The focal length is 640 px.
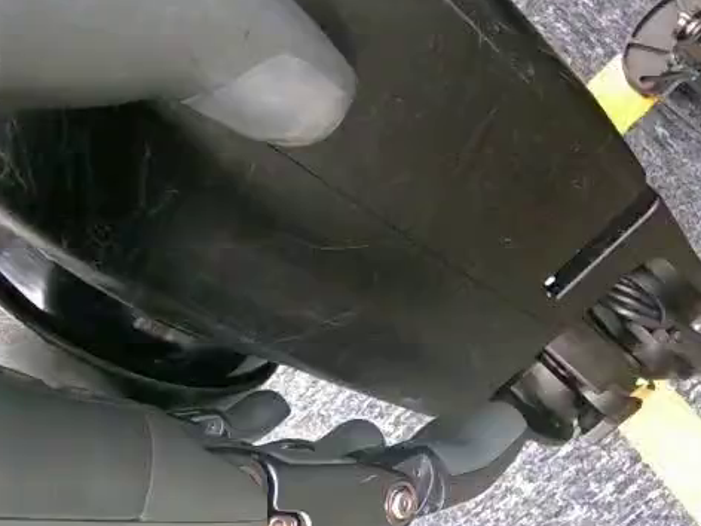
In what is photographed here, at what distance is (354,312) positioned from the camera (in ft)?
0.52

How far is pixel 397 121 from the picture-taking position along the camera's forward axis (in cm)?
13.1

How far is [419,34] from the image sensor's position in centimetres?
12.1

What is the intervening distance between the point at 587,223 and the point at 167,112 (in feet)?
0.36

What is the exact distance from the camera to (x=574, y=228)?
0.551ft

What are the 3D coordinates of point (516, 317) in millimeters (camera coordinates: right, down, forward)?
(47, 16, 182)

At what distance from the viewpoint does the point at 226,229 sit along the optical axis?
0.14 meters

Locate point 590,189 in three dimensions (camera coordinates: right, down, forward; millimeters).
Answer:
(60, -18, 162)

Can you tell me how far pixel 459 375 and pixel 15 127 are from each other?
0.13 meters

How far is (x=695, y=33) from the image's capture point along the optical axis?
493mm

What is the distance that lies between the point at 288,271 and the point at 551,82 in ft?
0.23

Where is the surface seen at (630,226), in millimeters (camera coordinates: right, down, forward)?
(76, -10, 176)

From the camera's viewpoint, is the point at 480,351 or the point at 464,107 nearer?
the point at 464,107

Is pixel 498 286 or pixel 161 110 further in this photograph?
pixel 498 286

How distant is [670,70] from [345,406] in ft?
1.50

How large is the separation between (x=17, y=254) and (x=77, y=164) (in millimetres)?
37

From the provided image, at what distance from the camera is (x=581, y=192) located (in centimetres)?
16.1

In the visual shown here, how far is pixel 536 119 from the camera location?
143 mm

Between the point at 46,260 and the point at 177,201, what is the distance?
0.132 ft

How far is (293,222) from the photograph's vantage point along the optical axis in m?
0.14

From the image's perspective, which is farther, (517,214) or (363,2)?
(517,214)
